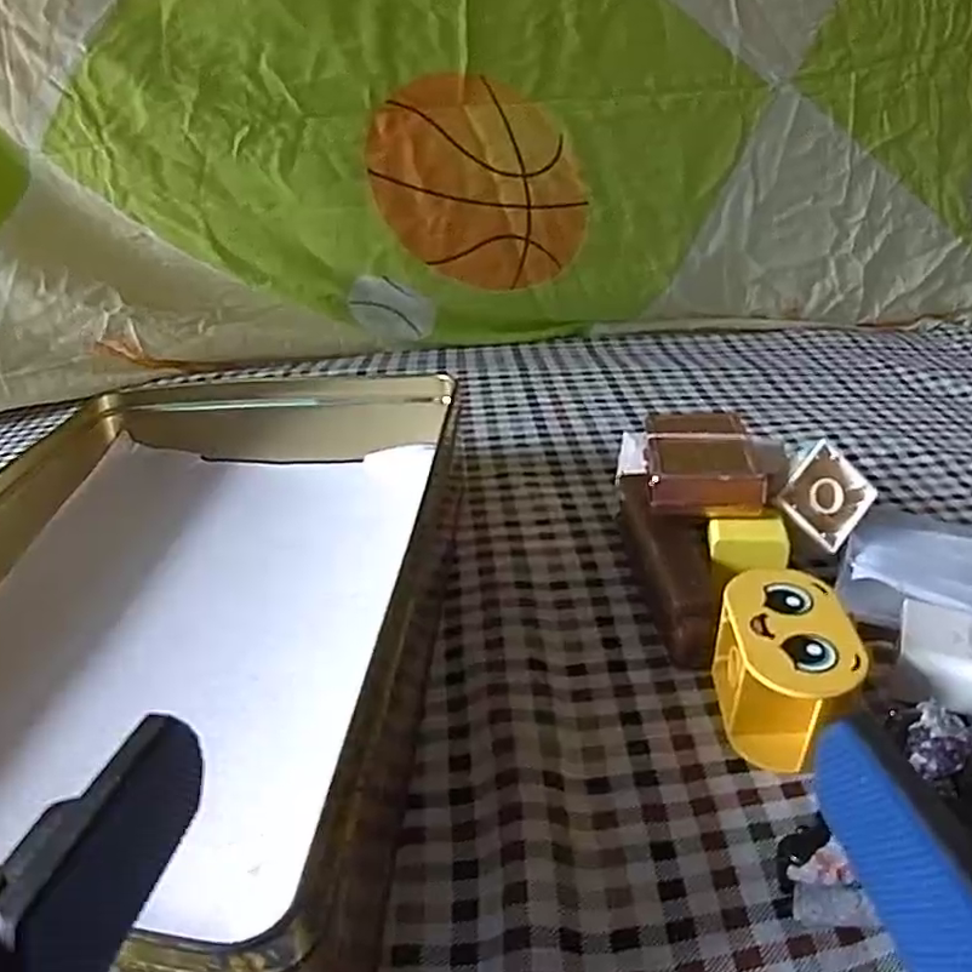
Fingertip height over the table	6.7 centimetres
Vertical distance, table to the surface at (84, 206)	15.0 centimetres
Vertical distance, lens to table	16.0 centimetres
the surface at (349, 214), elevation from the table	11.4 centimetres
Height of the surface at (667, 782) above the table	0.0 centimetres
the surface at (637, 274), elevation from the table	5.6 centimetres
